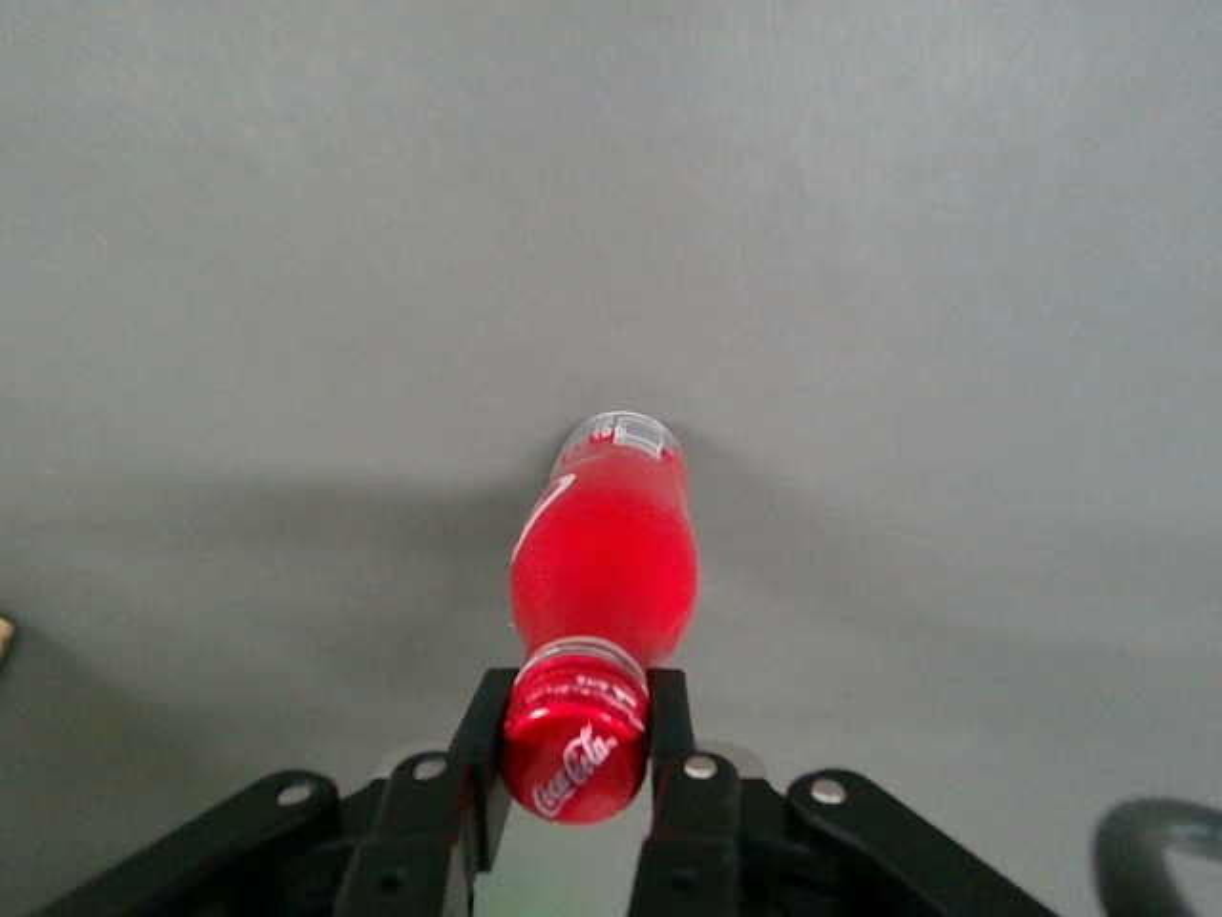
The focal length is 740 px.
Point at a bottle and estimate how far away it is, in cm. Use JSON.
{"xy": [604, 553], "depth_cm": 16.8}
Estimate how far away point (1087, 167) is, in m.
0.294
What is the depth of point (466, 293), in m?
0.311
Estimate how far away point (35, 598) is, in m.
0.349
